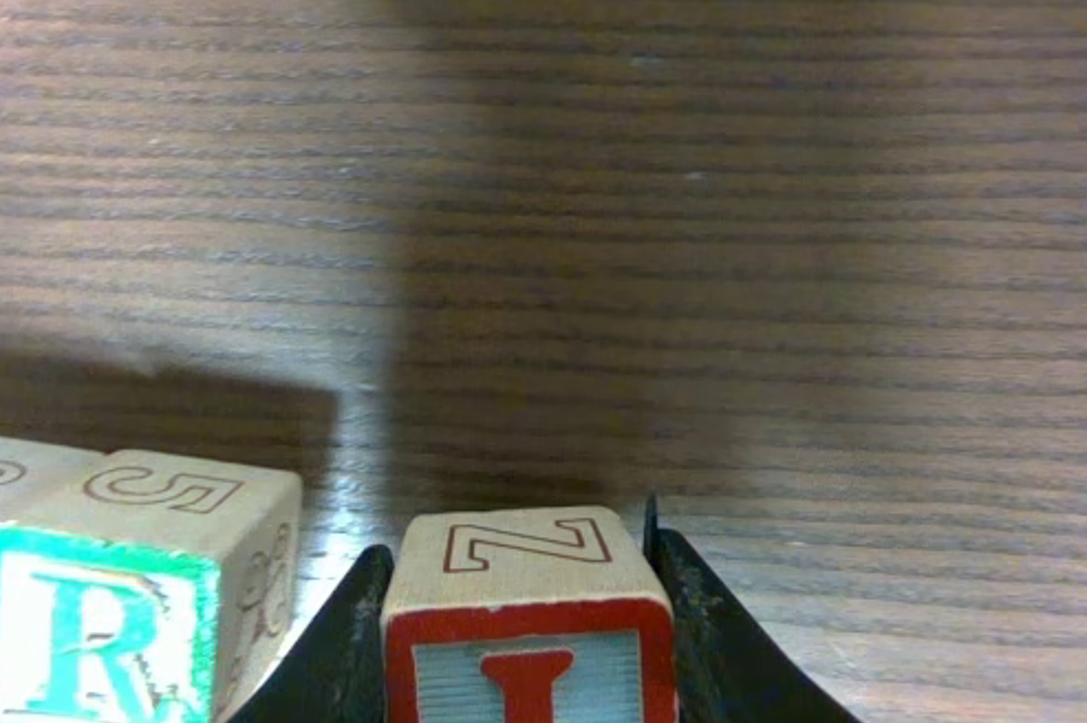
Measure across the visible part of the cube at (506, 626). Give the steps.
Real size: about 2.9 cm
Edge pixels: (384, 626), (671, 626)
Apparent size = 671 - 384 = 287 px
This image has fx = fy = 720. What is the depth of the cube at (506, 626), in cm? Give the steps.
Distance from the camera = focal length * real size / apparent size = 720 * 2.9 / 287 = 7.3 cm
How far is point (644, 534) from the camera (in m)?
0.11
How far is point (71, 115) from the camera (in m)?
0.11
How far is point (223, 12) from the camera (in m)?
0.10
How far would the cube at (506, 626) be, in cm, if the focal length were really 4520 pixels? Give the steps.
Distance from the camera = focal length * real size / apparent size = 4520 * 2.9 / 287 = 45.7 cm
